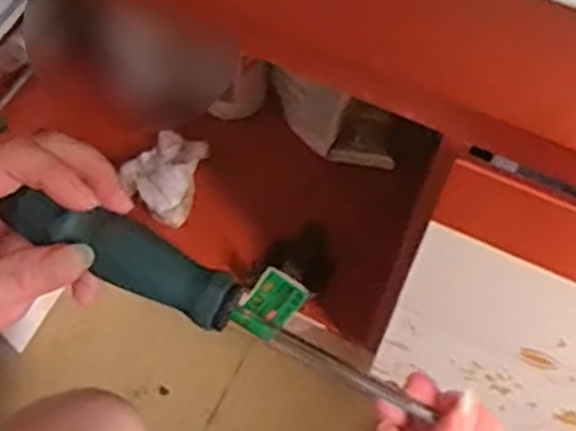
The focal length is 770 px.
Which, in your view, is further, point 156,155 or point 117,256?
point 156,155

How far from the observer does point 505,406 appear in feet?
1.676

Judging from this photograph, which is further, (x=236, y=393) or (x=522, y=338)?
(x=236, y=393)

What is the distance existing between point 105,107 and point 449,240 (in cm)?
45.0

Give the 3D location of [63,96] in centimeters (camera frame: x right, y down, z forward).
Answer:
(-20.7, -11.0, 70.6)

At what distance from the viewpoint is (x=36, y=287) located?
32.6cm

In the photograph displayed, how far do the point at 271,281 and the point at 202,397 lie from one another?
712 mm

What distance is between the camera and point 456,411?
308mm

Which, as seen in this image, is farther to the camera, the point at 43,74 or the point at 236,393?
the point at 236,393

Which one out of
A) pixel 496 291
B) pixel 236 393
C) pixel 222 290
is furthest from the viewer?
pixel 236 393

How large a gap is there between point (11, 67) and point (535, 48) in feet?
1.774

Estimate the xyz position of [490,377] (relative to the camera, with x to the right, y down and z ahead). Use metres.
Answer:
(0.127, 0.102, 0.483)

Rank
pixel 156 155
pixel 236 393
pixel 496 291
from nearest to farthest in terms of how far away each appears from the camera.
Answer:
1. pixel 496 291
2. pixel 156 155
3. pixel 236 393

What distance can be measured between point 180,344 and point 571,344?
0.724 meters

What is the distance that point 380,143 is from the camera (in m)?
0.644

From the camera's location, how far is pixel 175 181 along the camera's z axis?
2.016ft

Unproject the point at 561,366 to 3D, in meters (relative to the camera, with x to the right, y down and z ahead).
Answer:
(0.146, 0.080, 0.410)

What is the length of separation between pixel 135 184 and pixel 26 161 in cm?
29.3

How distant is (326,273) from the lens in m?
0.616

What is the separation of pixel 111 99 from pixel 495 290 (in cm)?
45.2

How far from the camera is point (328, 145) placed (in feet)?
2.067

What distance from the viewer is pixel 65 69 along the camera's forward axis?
693 millimetres

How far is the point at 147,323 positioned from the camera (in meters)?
1.054
